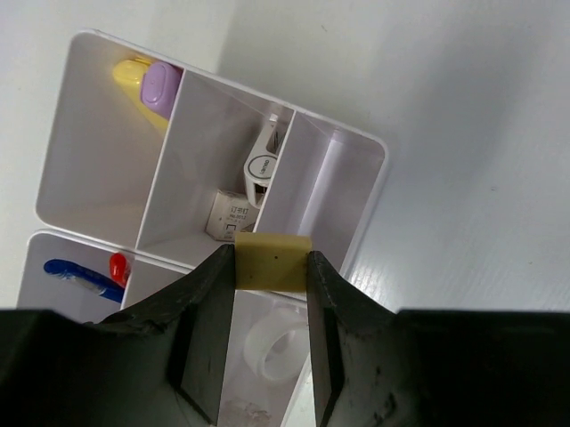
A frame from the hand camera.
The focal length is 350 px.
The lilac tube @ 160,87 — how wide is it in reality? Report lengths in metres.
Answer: 0.017 m
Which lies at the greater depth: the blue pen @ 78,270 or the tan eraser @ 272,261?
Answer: The blue pen
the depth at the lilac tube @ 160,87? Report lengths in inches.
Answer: 6.3 in
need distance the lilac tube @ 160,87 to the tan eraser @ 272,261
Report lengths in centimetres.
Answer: 9.5 cm
